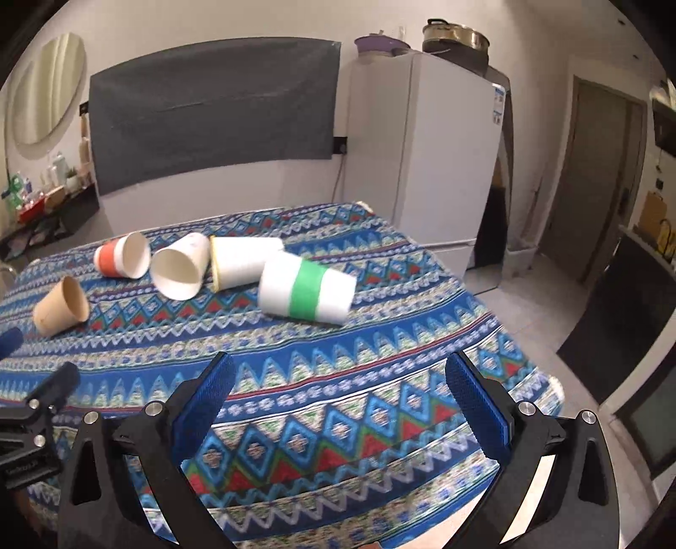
**Question:** From where this photo was taken, how far away is point (x=449, y=440) (centimeters)? Just the number.
**Answer:** 17.4

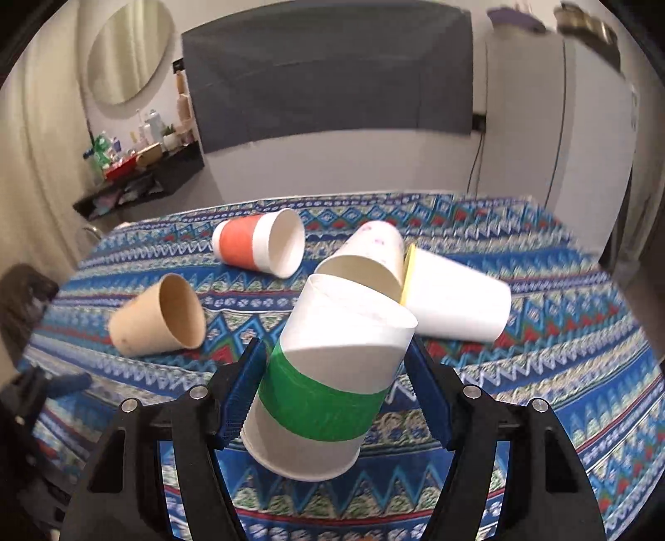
**Question:** From where this photo was taken, how far away is point (x=302, y=390) (centimeters)? Just the number.
**Answer:** 9.0

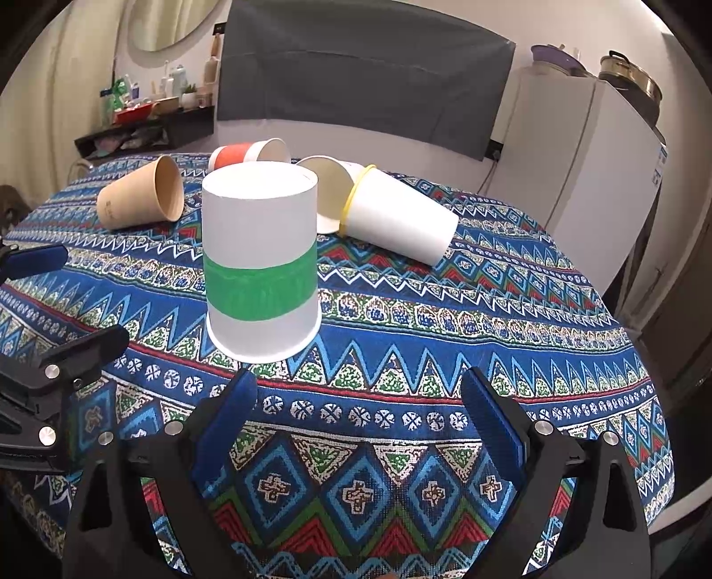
**Question:** From where this photo was taken, how far away is point (x=472, y=112) (centimeters)? Just the number.
**Answer:** 83.6

